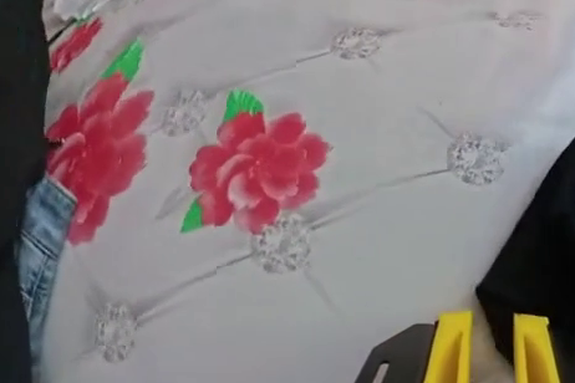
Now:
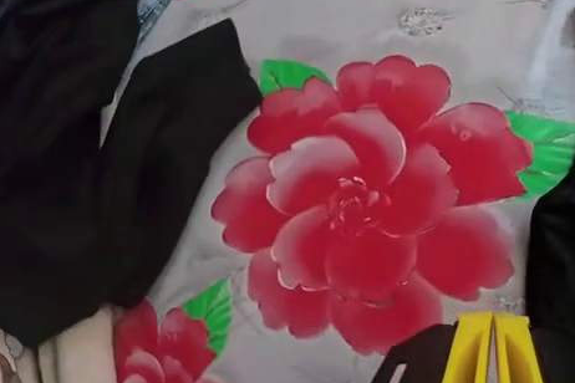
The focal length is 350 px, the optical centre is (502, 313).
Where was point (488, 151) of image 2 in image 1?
out of view
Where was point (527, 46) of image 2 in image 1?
out of view
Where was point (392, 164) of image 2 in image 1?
out of view
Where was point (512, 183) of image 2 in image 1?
out of view
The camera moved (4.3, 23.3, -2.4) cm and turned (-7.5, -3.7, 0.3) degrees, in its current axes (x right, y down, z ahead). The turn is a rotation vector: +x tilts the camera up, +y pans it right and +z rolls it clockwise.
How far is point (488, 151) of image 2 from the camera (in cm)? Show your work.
In image 1: out of view, so can't triangulate
Depth by eye: about 20.4 cm
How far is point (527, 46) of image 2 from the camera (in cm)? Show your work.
In image 1: out of view, so can't triangulate
Depth by eye: about 21.1 cm
